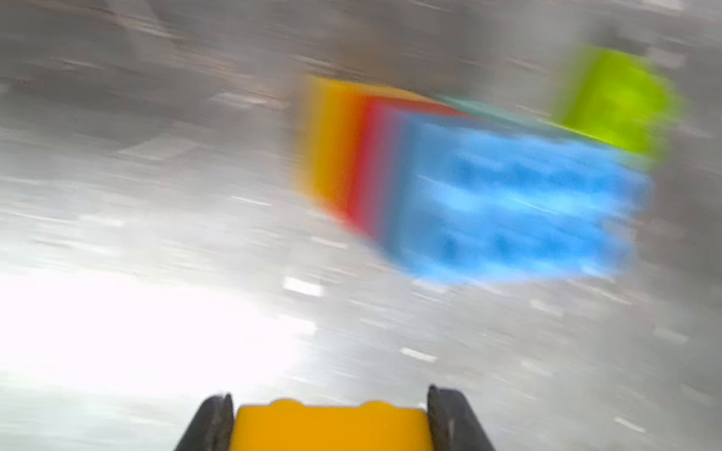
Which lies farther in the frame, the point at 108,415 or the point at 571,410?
the point at 571,410

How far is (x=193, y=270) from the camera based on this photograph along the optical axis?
16.3 cm

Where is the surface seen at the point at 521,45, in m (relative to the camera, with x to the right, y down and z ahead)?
(0.057, -0.061, 0.198)

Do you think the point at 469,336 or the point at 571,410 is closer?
the point at 469,336

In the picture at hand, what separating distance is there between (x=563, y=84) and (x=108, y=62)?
163mm

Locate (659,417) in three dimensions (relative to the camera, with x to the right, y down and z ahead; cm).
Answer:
(16.3, 9.4, 34.4)

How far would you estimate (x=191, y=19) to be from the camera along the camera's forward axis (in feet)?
0.449

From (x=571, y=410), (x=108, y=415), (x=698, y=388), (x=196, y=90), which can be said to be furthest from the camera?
(x=698, y=388)

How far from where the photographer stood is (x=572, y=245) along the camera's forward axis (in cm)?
14.8

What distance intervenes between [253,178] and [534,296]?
14.1 centimetres

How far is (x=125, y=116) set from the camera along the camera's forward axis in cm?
13.7

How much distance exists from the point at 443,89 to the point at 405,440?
0.398 feet

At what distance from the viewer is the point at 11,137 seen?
0.414 feet

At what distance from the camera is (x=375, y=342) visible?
21.0 cm

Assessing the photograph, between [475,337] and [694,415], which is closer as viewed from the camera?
[475,337]

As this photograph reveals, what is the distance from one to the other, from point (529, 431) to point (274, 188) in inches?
7.02

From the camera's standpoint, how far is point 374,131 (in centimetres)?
13.6

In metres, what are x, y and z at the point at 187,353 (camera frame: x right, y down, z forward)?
(-0.051, 0.033, 0.172)

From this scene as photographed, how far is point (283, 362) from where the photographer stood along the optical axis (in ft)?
0.630

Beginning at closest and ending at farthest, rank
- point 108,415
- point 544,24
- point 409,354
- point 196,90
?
point 196,90 < point 108,415 < point 544,24 < point 409,354

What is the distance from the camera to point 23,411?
6.01 inches

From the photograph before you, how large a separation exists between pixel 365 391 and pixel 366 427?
0.126 m

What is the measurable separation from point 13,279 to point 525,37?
173 mm
